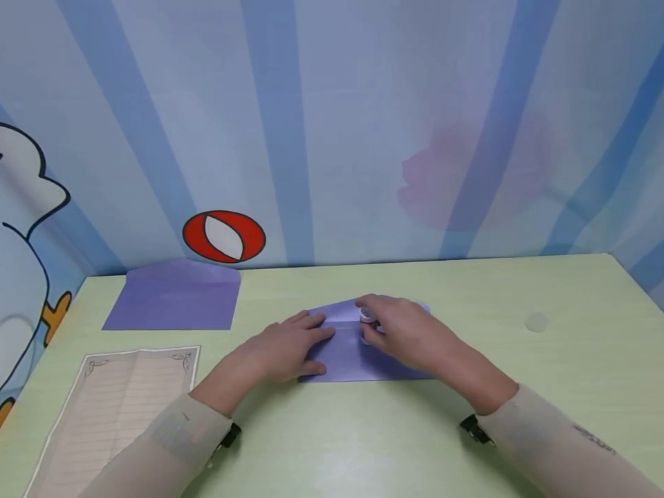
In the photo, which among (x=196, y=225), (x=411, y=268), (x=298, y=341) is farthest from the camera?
(x=411, y=268)

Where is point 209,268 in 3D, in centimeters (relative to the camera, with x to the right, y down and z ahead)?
(-22.6, 4.0, 64.8)

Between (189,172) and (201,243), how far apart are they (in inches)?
6.43

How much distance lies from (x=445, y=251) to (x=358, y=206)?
0.698 feet

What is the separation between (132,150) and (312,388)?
1.452 ft

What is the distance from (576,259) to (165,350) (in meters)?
0.76

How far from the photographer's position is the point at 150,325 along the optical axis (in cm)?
58.4

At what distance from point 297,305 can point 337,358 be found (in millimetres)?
127

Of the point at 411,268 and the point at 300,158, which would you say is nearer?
the point at 300,158

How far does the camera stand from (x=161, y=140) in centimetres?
46.9

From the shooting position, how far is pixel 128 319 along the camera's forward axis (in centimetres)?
58.4

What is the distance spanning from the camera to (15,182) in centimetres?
50.2

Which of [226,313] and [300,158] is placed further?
[226,313]

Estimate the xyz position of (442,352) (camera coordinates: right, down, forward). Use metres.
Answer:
(0.124, 0.130, 0.412)

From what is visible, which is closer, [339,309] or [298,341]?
[298,341]

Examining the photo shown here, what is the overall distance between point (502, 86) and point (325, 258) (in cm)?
40.1

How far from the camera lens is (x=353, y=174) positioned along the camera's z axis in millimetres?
537

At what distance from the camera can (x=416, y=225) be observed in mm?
631

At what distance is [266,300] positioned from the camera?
24.79 inches

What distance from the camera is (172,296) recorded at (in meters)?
0.61

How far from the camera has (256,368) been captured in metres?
0.42

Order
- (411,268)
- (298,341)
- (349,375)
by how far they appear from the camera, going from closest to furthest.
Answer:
(298,341)
(349,375)
(411,268)

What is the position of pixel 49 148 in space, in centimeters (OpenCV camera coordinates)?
(-38.1, -15.0, 46.4)
